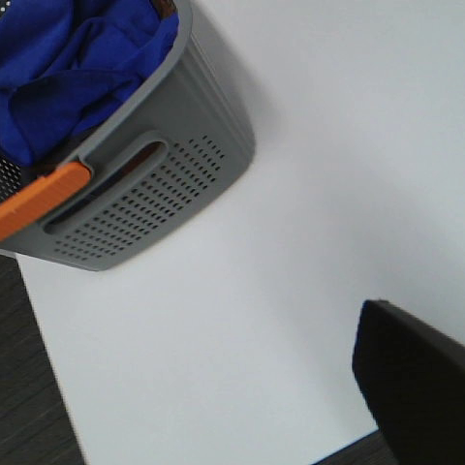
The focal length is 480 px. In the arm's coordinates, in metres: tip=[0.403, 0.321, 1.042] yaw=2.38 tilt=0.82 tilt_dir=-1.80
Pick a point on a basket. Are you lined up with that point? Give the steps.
Basket: at (173, 147)
Spot straight below the gripper: (343, 360)
Error right in the picture ~ -0.093 m
Error up in the picture ~ 0.155 m
Picture right, in the arm's axes = (cos(yaw), sin(yaw)) = (cos(2.38), sin(2.38)) = (-0.724, 0.690)
Picture up, in the arm's axes = (-sin(yaw), cos(yaw)) = (-0.690, -0.724)
Move = error right * picture right + error up * picture up = -0.093 * (-0.724, 0.690) + 0.155 * (-0.690, -0.724) = (-0.040, -0.176) m
New position = tip + move = (0.403, 0.321) + (-0.040, -0.176) = (0.363, 0.145) m
Length of the move = sqrt((-0.040)**2 + (-0.176)**2) = 0.180 m
Lined up (within 0.02 m)? 0.180 >= 0.02, so no
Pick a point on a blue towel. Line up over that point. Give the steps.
Blue towel: at (40, 81)
Spot straight below the gripper: (343, 360)
Error right in the picture ~ -0.234 m
Error up in the picture ~ 0.252 m
Picture right, in the arm's axes = (cos(yaw), sin(yaw)) = (cos(2.38), sin(2.38)) = (-0.724, 0.690)
Picture up, in the arm's axes = (-sin(yaw), cos(yaw)) = (-0.690, -0.724)
Move = error right * picture right + error up * picture up = -0.234 * (-0.724, 0.690) + 0.252 * (-0.690, -0.724) = (-0.004, -0.344) m
New position = tip + move = (0.403, 0.321) + (-0.004, -0.344) = (0.399, -0.023) m
Length of the move = sqrt((-0.004)**2 + (-0.344)**2) = 0.344 m
Lined up before the move (within 0.02 m)? 0.344 >= 0.02, so no
